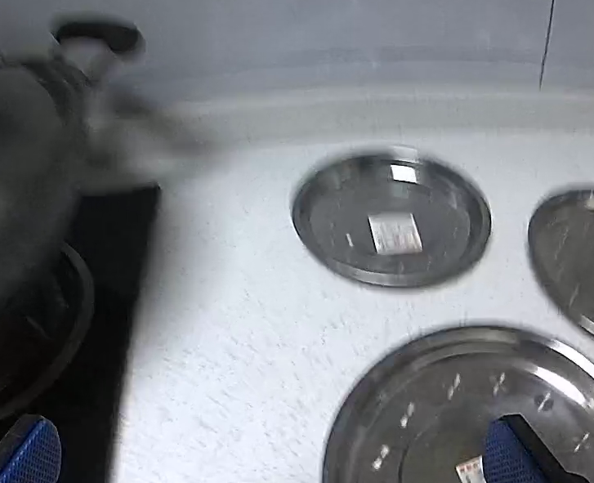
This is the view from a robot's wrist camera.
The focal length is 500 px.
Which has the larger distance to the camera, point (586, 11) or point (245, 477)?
Point (586, 11)

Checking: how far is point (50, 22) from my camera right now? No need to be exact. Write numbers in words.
Four hundred sixty-one millimetres

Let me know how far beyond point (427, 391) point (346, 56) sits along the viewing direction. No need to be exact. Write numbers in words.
One hundred ninety-eight millimetres

